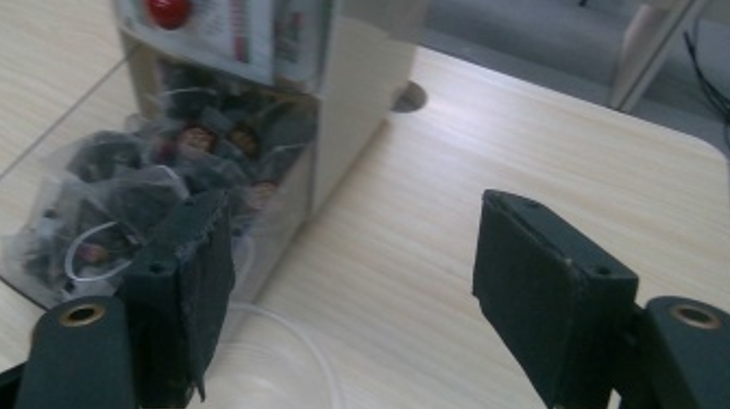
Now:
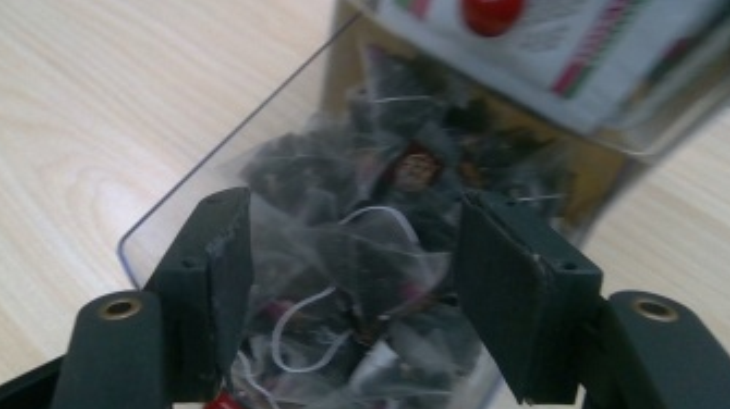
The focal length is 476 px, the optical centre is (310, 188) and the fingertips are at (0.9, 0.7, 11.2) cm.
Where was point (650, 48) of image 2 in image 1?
[265, 19]
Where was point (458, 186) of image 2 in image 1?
[234, 149]
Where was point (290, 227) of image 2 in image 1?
[95, 192]
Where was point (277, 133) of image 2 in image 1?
[91, 131]
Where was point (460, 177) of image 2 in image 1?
[232, 142]
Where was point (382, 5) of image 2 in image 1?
[134, 25]
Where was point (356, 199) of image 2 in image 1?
[145, 165]
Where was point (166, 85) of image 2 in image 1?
[34, 125]
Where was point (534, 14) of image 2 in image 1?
[202, 10]
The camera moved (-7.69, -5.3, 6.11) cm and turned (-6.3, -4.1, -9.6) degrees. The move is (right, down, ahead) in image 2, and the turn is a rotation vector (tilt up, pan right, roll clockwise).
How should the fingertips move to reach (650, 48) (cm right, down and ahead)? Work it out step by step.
Match in image 1: (265, 19)
Lens distortion: small
Without the rotation = (265, 19) rotated by (6.3, 4.1, 9.6) degrees = (332, -45)
Disparity in x = 332 - 650 = -318 px
Pixels from centre = 332 - 310 = 22 px
Depth = (focal length × move right - pixels from centre × move ahead) / disparity = (476 × (-7.69) - 22 × 6.11) / (-318) = (-3660.44 - 134.42) / (-318) = -3794.86 / (-318) = 11.9 cm
Right of the camera = (x - centre x) × depth / focal length = (650 - 310) × 11.9 / 476 = 8.5 cm
Down from the camera = (y - centre y) × depth / focal length = (48 - 188) × 11.9 / 476 = -3.5 cm
From the fingertips = (right, down, depth) - fingertips = (8.5, -3.5, 11.9) - (0.9, 0.7, 11.2) = (7.6, -4.2, 0.7) cm
Between the fingers? no
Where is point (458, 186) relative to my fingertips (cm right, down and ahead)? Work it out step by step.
Match in image 1: (234, 149)
Lens distortion: small
Without the rotation = (234, 149) rotated by (6.3, 4.1, 9.6) degrees = (280, 87)
Disparity in x = 280 - 458 = -178 px
Pixels from centre = 280 - 310 = -30 px
Depth = (focal length × move right - pixels from centre × move ahead) / disparity = (476 × (-7.69) - (-30) × 6.11) / (-178) = (-3660.44 - (-183.3)) / (-178) = -3477.14 / (-178) = 19.5 cm
Right of the camera = (x - centre x) × depth / focal length = (458 - 310) × 19.5 / 476 = 6.1 cm
Down from the camera = (y - centre y) × depth / focal length = (186 - 188) × 19.5 / 476 = -0.1 cm
From the fingertips = (right, down, depth) - fingertips = (6.1, -0.1, 19.5) - (0.9, 0.7, 11.2) = (5.2, -0.8, 8.3) cm
Between the fingers? no
